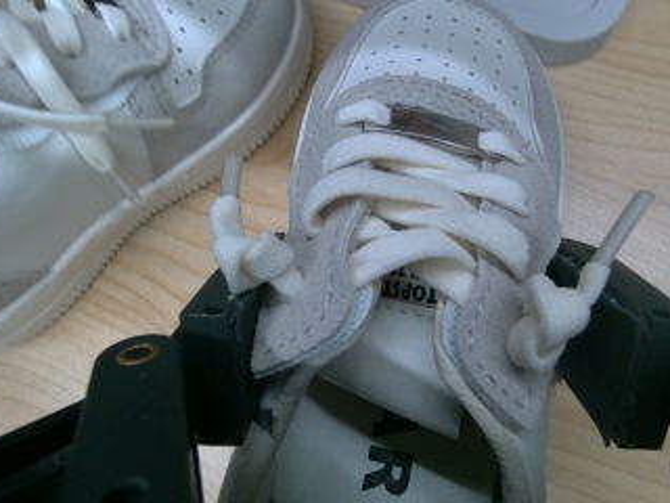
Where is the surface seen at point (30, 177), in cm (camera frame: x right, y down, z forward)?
(-7.3, -1.8, 11.6)

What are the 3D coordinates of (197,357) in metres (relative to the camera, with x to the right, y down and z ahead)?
(-0.020, 0.016, 0.070)

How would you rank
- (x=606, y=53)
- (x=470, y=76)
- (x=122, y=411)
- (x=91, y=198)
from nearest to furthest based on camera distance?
(x=122, y=411) < (x=470, y=76) < (x=91, y=198) < (x=606, y=53)

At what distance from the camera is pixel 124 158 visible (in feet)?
0.42

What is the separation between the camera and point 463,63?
3.59 inches

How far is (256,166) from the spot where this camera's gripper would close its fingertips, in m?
0.08

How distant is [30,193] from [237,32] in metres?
0.07

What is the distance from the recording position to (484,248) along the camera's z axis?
0.07 metres

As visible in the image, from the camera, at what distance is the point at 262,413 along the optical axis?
75 mm

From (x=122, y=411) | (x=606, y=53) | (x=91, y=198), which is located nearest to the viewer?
(x=122, y=411)

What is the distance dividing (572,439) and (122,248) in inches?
6.23

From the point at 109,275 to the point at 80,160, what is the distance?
5.4 cm

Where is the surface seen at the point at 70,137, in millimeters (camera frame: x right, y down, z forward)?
(-63, -27, 115)

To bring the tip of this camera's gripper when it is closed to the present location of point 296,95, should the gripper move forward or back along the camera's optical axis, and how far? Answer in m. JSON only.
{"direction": "forward", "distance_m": 0.053}

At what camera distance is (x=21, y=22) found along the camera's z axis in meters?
0.11

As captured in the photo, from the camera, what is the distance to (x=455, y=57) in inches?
3.61

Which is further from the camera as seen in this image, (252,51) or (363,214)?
(252,51)

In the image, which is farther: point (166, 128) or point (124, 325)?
point (124, 325)

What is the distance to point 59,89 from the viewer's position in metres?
0.11

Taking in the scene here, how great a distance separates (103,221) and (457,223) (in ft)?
0.37

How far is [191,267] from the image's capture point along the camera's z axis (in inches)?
6.27

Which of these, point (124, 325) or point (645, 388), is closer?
point (645, 388)

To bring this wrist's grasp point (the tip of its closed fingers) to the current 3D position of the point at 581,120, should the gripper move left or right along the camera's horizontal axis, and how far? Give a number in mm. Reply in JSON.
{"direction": "right", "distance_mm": 65}

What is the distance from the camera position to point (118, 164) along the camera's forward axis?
12.9 cm

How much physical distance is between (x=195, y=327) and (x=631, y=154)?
0.15m

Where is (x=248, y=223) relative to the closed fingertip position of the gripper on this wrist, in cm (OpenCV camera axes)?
(-4.9, -1.6, 4.9)

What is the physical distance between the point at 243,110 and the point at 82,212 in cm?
5.5
